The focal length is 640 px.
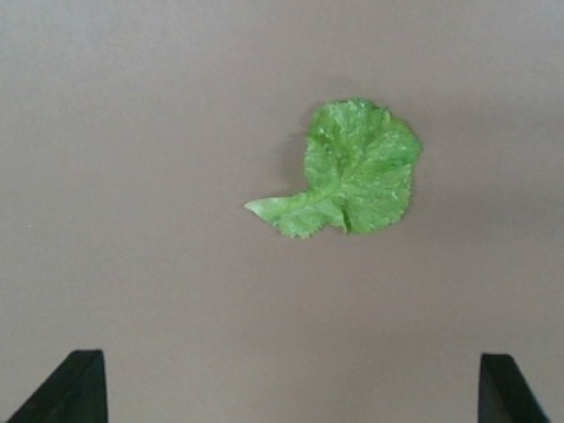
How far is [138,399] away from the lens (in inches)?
26.14

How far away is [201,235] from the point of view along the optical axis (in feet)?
2.037

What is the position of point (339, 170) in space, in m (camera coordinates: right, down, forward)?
(0.054, -0.039, 0.594)

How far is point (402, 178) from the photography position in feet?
1.961

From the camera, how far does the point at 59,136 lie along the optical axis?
597mm

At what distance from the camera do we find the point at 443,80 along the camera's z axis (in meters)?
0.582

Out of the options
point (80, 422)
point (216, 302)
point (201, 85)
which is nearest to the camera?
point (80, 422)

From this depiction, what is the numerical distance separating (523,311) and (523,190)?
127 mm

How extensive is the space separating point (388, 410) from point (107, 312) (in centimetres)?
30.0

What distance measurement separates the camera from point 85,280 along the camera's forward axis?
63.2cm

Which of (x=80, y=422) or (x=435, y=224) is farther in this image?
(x=435, y=224)

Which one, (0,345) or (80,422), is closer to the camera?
(80,422)

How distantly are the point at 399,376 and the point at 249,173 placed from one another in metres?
0.260

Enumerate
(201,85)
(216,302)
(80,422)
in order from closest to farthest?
(80,422), (201,85), (216,302)

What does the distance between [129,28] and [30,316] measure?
0.293 metres

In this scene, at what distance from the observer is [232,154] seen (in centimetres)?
60.0

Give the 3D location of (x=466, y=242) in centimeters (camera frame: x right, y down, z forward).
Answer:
(18.4, 3.0, 62.2)

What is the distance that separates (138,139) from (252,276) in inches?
6.73

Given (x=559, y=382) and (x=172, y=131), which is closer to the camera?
(x=172, y=131)

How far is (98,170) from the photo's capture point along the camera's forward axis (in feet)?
1.984

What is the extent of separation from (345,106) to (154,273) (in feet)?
0.800

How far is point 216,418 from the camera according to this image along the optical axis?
0.669m

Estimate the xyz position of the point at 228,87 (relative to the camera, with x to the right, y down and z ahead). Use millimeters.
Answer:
(-49, -116, 584)
